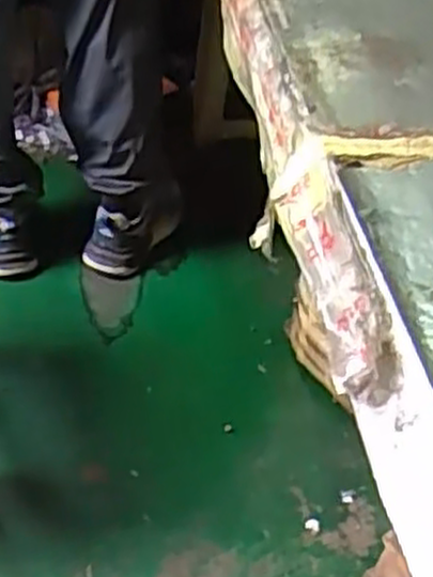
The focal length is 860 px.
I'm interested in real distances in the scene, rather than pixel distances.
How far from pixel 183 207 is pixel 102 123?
41.7 centimetres

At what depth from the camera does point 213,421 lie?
130.7 cm

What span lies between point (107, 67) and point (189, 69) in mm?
596

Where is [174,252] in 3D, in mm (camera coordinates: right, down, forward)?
(-81, -67, 1677)

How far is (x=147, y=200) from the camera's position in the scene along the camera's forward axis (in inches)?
59.42

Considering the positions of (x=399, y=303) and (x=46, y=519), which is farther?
(x=46, y=519)

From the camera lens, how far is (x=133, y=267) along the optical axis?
154.0 cm

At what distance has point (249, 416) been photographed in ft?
4.36

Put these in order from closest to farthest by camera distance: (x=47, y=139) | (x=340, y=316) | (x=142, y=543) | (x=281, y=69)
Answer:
(x=340, y=316), (x=281, y=69), (x=142, y=543), (x=47, y=139)

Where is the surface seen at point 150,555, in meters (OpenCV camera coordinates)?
(-0.090, 0.361, 1.127)

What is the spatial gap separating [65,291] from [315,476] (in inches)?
21.70

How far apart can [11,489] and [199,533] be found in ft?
0.93

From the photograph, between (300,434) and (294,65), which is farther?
(300,434)

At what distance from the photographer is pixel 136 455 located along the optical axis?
50.63 inches

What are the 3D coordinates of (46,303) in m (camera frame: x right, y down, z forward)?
(-0.294, 0.028, 1.485)

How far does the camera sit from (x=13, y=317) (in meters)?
1.45

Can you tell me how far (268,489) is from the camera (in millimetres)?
1223

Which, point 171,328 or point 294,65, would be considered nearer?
point 294,65

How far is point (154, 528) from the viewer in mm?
1163

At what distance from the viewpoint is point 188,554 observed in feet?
3.71

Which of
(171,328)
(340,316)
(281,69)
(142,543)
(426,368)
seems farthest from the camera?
(171,328)

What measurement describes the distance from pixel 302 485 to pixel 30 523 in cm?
39.6

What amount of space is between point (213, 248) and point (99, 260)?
21.4 centimetres
